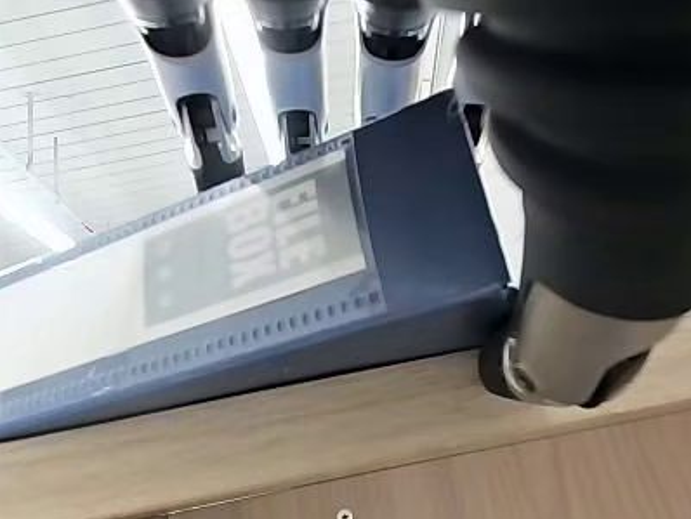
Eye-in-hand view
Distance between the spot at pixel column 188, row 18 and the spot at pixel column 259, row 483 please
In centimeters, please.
About 9.1 cm
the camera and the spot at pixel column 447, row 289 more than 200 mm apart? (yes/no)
No
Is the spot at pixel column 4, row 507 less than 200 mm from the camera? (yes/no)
Yes
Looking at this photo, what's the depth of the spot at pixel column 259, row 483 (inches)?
About 3.7 in
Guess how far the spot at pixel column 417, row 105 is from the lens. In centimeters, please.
About 11.7 cm
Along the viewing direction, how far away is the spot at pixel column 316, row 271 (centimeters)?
About 10.3 cm
